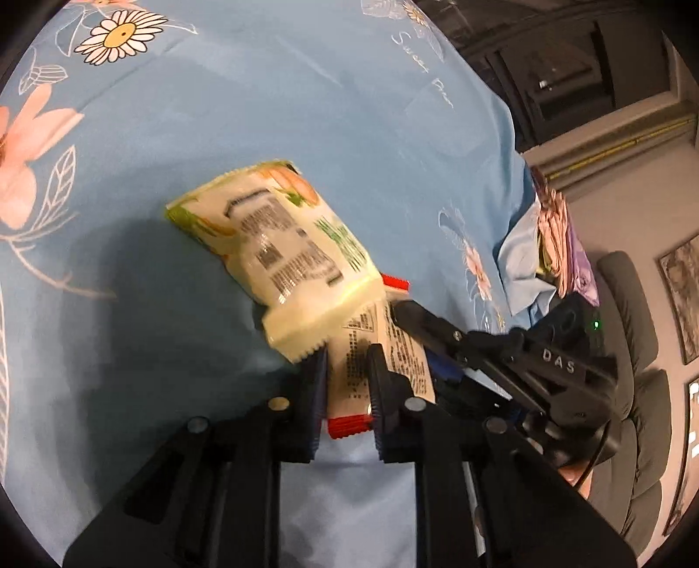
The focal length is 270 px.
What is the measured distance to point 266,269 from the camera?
0.303 feet

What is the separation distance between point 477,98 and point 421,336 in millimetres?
528

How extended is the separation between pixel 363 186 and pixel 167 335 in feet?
0.61

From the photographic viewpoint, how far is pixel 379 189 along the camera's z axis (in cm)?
23.7

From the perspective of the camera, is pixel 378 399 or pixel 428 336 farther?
pixel 428 336

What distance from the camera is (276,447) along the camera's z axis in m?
0.06

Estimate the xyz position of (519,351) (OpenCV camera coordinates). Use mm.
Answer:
(82, 32, 109)

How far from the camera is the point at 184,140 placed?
99 millimetres

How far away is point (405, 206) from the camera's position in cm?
26.8

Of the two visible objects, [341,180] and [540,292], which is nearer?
[341,180]

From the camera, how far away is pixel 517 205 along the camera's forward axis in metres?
0.56

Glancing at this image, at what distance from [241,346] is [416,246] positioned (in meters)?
0.20

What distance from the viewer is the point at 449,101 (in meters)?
0.38

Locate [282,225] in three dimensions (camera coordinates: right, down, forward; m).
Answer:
(-0.026, -0.024, 0.100)

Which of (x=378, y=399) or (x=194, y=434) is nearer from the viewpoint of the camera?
(x=194, y=434)

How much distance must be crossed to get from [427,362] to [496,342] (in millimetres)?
43

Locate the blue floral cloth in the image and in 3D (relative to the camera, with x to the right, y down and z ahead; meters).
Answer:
(306, 122), at (-0.034, -0.129, 0.182)

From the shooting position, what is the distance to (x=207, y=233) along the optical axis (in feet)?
0.29
